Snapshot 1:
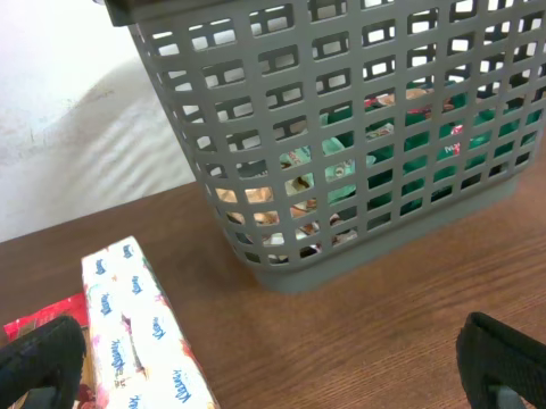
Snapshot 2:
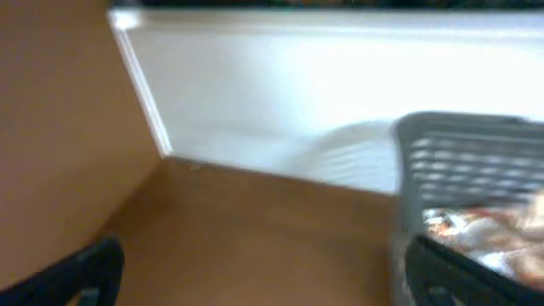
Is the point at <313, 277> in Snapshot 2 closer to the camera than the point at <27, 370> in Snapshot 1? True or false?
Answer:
false
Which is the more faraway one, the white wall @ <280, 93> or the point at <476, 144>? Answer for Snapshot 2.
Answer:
the white wall @ <280, 93>
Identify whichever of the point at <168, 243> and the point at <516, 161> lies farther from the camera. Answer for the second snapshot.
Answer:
the point at <168, 243>
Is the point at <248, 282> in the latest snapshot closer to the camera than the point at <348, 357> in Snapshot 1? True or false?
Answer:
false
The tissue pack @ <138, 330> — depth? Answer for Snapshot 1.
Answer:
approximately 25.5cm
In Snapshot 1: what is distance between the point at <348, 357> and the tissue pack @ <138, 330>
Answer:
approximately 15.6cm
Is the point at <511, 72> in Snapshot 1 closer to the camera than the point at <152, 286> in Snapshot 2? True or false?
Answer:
true
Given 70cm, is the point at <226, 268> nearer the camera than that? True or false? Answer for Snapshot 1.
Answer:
true
